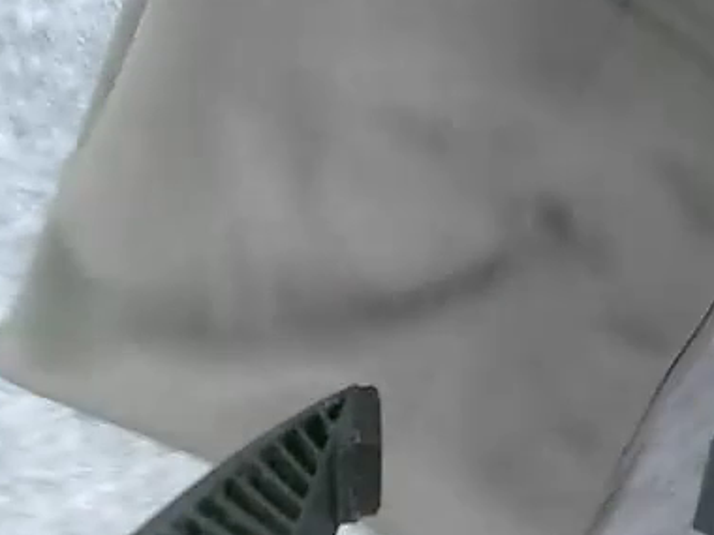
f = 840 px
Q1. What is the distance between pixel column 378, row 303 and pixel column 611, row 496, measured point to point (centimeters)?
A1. approx 8.4 cm

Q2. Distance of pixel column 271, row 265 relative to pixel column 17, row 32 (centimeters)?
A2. The distance is about 8.6 cm.

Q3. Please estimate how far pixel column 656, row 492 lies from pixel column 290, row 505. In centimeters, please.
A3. Straight line: 15.3 cm.

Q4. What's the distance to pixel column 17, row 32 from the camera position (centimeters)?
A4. About 22.4 cm.

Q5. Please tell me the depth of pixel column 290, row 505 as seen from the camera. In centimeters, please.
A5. The camera is 10.6 cm from pixel column 290, row 505.

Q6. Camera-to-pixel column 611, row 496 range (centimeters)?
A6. Depth: 22.7 cm.

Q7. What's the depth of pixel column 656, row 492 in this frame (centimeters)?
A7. It's roughly 22.6 cm from the lens.

